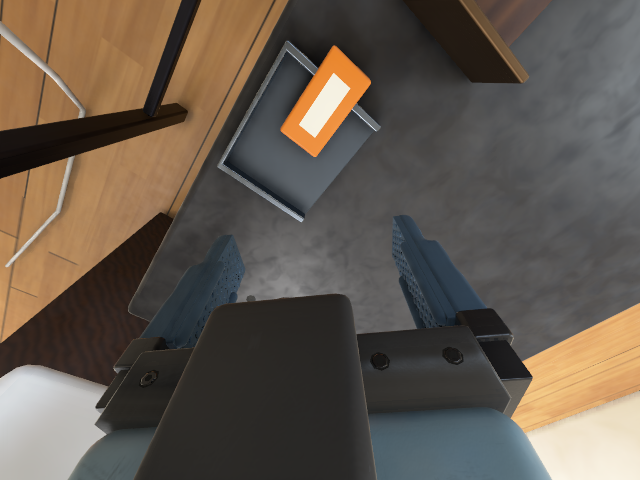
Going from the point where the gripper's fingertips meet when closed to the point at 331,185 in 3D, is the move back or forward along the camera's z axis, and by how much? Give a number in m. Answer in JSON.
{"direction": "forward", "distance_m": 0.168}

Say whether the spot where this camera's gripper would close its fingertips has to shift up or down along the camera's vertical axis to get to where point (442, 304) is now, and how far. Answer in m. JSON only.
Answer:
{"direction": "down", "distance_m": 0.020}

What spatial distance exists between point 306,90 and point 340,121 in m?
0.044

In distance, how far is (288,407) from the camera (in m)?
0.037

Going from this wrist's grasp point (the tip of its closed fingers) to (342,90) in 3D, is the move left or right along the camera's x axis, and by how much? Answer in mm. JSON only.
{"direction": "right", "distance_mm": 25}

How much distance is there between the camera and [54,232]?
120.2 centimetres

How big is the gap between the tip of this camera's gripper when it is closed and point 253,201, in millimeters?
206

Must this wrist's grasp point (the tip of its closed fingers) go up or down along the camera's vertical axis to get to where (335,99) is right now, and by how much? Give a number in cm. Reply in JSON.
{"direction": "up", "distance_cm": 14.2}

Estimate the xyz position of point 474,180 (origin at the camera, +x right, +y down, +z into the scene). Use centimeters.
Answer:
(19.5, -7.5, 32.2)

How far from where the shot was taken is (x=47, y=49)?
0.833 metres

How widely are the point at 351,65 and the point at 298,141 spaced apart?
86mm

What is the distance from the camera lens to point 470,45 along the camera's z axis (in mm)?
208

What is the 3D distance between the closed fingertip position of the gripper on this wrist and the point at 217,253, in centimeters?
5.6

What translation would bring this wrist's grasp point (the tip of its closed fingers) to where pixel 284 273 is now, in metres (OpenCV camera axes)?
(-0.053, 0.050, 0.245)

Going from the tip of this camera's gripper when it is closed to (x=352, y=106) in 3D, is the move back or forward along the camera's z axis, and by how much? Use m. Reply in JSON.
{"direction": "forward", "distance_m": 0.099}

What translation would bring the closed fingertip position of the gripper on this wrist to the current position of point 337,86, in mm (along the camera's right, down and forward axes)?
(20, -152, 89)

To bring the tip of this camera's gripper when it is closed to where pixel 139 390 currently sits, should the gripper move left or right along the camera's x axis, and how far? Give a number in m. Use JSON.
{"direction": "left", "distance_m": 0.043}

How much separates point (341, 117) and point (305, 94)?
1.64 inches

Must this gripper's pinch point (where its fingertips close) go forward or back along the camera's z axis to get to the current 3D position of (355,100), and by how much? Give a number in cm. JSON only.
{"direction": "forward", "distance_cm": 9.6}

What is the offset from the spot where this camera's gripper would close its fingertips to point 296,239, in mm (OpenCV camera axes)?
(-31, -3, 211)
